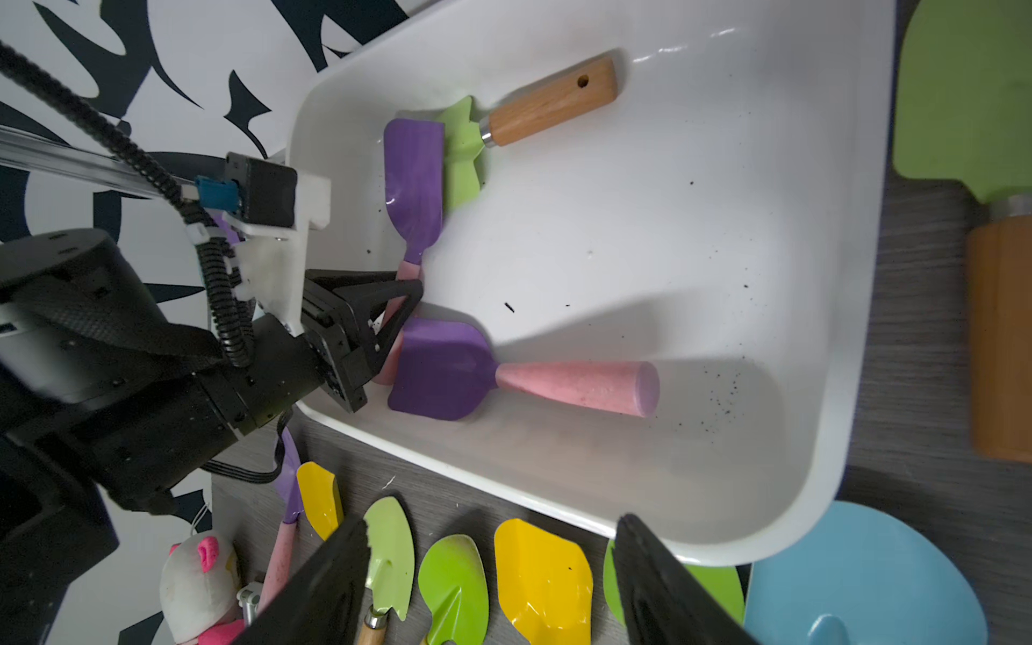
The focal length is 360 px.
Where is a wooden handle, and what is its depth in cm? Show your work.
Position in the image: (549, 102)
Edge pixels: (488, 127), (616, 74)
Apparent size = √((616 − 488)² + (127 − 74)²) = 139 px
Physical size ≈ 8.3 cm
Depth = focal length × physical size ÷ apparent size = 360 × 8.3 ÷ 139 = 21.5 cm
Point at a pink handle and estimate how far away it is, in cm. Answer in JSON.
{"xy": [581, 386], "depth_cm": 20.9}
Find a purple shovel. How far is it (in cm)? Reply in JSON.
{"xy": [415, 179], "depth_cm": 28.6}
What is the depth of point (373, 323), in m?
0.259
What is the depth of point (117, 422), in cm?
16.5
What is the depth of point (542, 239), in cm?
24.6
